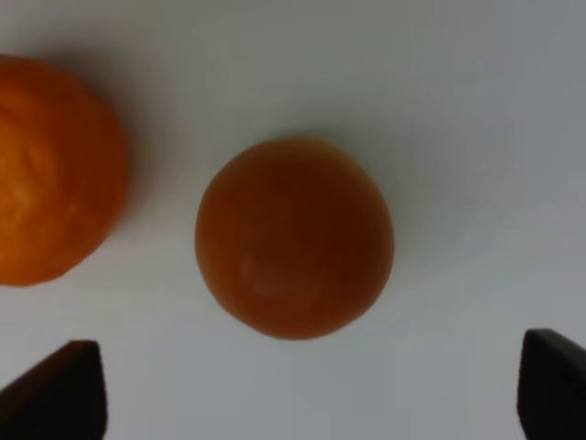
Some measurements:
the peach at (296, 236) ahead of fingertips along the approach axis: 5 centimeters
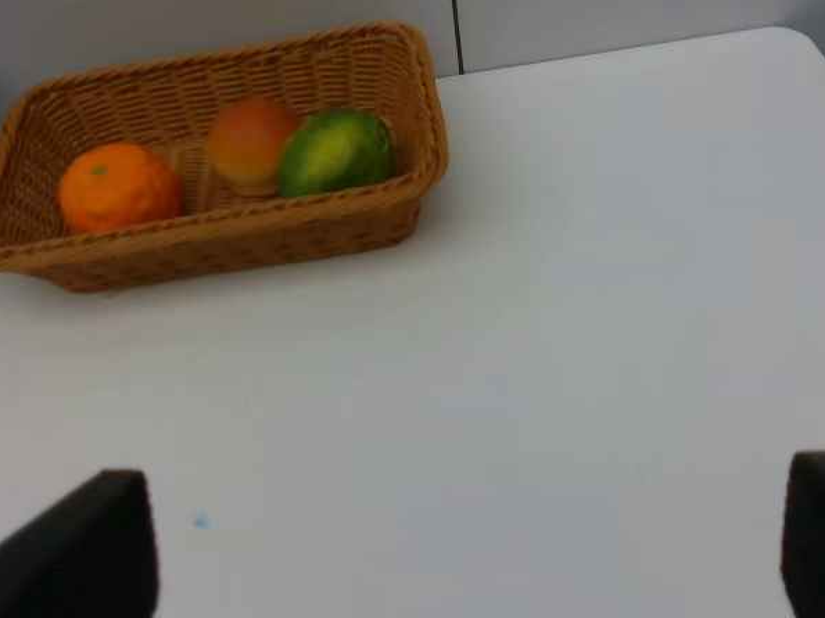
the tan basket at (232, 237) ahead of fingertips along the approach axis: 36 centimeters
